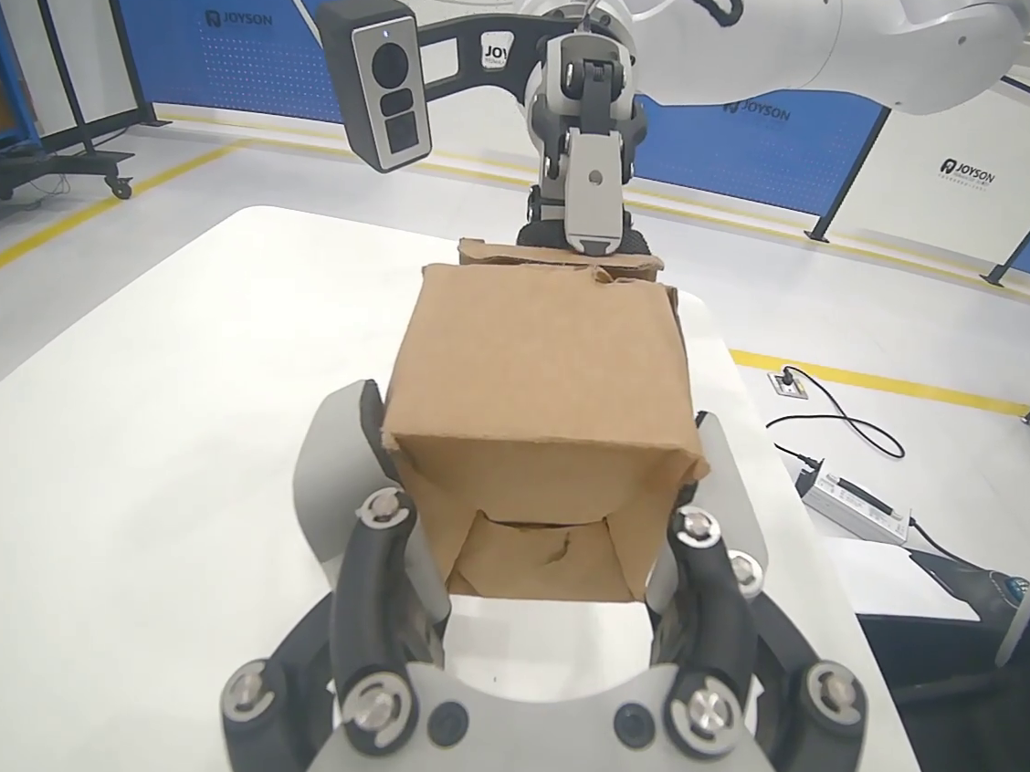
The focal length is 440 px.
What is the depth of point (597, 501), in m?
0.11
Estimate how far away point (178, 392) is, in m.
0.30
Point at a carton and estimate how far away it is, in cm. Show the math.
Pixel: (536, 367)
Endpoints: (382, 427), (698, 435)
Span in the image = sqrt((698 - 382)**2 + (435 - 427)**2) = 316 px
Real span ~ 6.8 cm
Depth = focal length * real span / span in the image = 440 * 6.8 / 316 = 9.5 cm
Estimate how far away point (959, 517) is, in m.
1.23
